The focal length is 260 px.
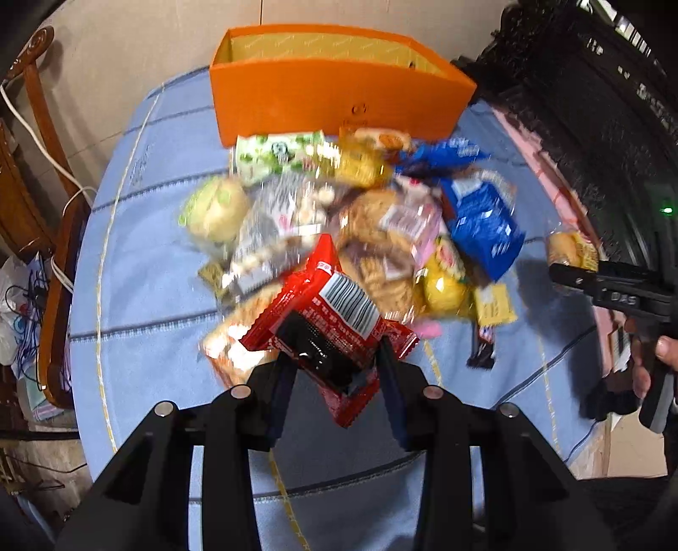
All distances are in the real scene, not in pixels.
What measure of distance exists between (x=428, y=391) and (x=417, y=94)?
0.33 metres

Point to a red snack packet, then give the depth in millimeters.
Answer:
(335, 322), 101 millimeters

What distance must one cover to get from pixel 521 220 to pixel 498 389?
0.800 ft

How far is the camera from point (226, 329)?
168 mm

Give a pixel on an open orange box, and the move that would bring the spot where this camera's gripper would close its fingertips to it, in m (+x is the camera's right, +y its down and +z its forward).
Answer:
(331, 102), offset (-0.005, -0.238, 0.118)

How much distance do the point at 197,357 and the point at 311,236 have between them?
135 millimetres

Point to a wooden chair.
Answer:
(17, 205)

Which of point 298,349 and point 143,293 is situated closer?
point 298,349

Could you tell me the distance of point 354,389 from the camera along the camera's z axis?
106 mm

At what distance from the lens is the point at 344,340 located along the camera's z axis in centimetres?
10.2

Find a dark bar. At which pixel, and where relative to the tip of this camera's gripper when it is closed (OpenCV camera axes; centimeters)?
(483, 343), offset (13.9, 2.6, 8.1)

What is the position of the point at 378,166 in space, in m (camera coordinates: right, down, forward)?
(0.039, -0.103, 0.218)

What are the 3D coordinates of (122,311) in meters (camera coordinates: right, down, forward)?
(-0.202, 0.030, 0.184)

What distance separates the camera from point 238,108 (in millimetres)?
225

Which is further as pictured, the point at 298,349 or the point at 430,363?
the point at 430,363

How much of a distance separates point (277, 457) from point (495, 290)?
0.24 metres

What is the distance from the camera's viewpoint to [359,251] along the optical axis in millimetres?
206

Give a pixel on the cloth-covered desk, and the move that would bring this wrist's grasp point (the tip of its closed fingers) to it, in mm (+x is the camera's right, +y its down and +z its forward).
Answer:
[140,276], offset (-188, -38, 69)

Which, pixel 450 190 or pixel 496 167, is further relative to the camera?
pixel 496 167

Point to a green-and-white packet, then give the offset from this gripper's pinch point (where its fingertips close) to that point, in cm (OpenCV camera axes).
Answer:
(276, 155), offset (-6.7, -17.5, 13.5)

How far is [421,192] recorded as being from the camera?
0.25m

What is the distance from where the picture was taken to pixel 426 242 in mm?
177

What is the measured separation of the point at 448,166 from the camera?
223 millimetres
